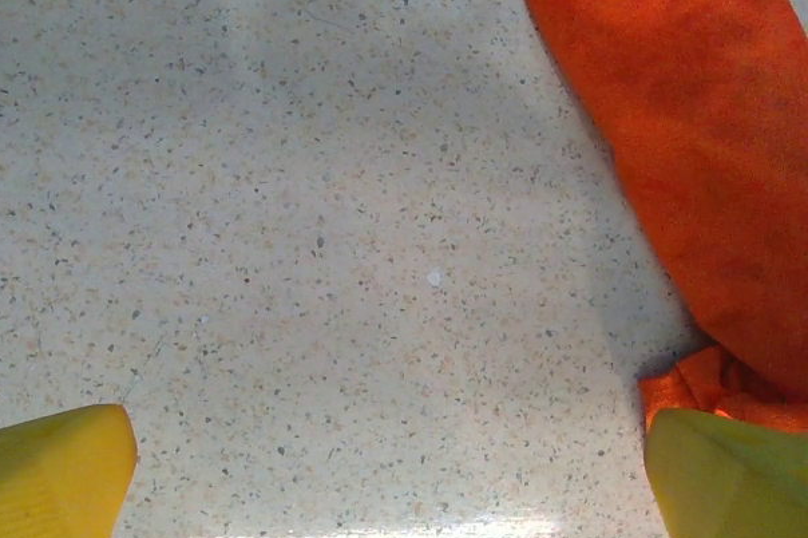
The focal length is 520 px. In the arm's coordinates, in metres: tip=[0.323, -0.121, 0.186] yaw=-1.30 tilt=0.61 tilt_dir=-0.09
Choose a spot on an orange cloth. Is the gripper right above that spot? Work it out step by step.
Orange cloth: at (669, 24)
Where the gripper would land: (305, 344)
Offset right in the picture ≈ 0.196 m
Offset up in the picture ≈ 0.176 m
Picture right, in the arm's axes = (cos(yaw), sin(yaw)) = (cos(-1.30), sin(-1.30)) = (0.267, -0.964)
Picture up, in the arm's axes = (-sin(yaw), cos(yaw)) = (0.964, 0.267)
Move = offset right × picture right + offset up × picture up = 0.196 × (0.267, -0.964) + 0.176 × (0.964, 0.267) = (0.222, -0.142) m
Goal = tip + move = (0.323, -0.121) + (0.222, -0.142) = (0.545, -0.263) m
Distance to move = √(0.222² + (-0.142)²) = 0.264 m
Lined up (within 0.02 m)? 0.264 ≥ 0.02, so no
